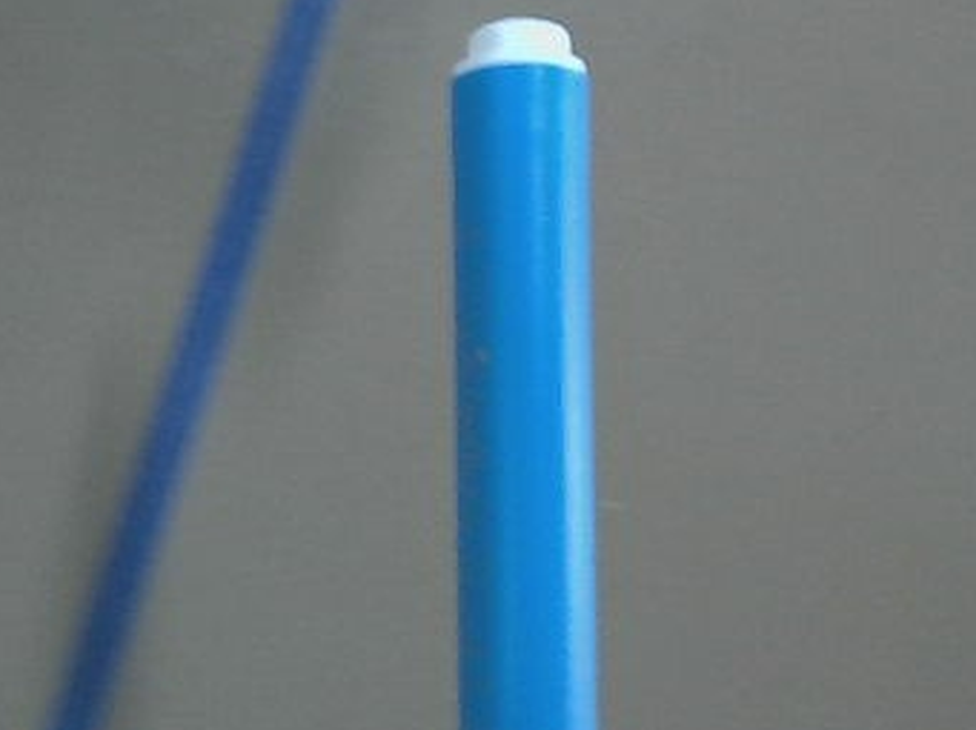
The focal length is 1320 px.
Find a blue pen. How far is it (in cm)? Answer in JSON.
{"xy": [522, 84], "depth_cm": 13.6}
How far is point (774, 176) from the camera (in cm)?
30.4
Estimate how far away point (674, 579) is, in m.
0.301
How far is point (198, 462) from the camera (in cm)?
27.4
